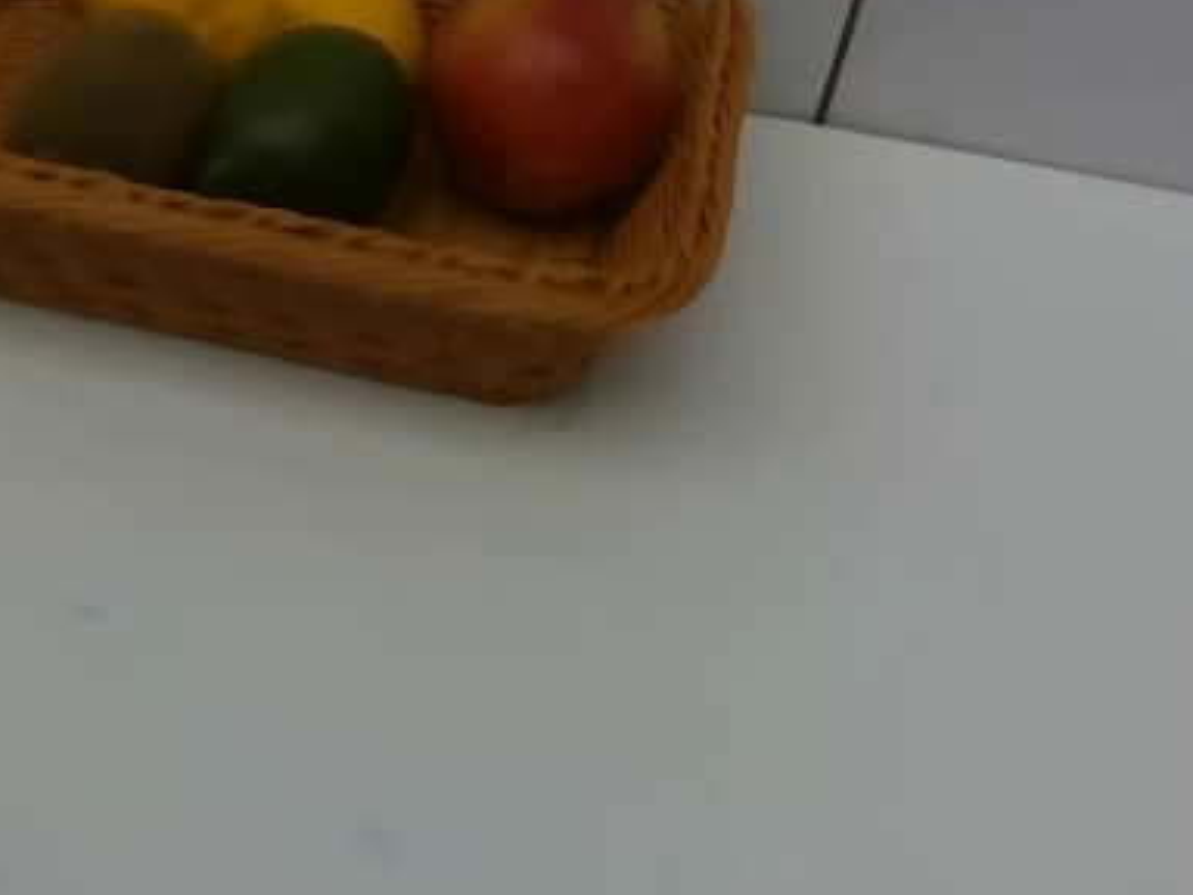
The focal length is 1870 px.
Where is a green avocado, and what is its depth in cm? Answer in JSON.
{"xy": [306, 119], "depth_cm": 54.4}
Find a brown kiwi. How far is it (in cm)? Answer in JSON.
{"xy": [113, 94], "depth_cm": 54.7}
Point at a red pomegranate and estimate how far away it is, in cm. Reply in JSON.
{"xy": [551, 82], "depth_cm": 56.1}
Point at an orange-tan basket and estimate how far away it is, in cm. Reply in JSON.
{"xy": [200, 278], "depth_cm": 53.2}
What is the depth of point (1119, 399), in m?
0.59
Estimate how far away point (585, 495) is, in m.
0.54
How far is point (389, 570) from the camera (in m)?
0.51
